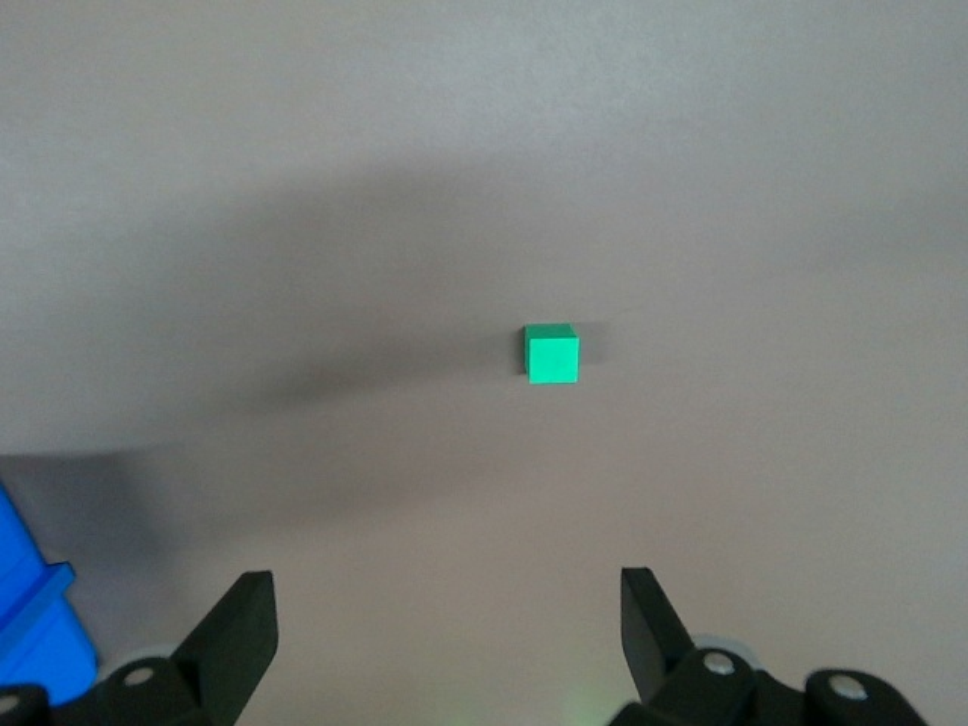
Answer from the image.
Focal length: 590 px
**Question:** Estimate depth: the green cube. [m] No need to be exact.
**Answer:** 0.42 m.

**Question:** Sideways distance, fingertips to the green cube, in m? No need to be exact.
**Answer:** 0.06 m right.

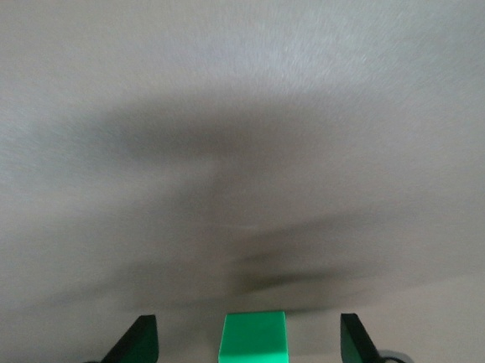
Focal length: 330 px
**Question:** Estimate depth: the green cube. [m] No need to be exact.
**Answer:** 0.16 m.

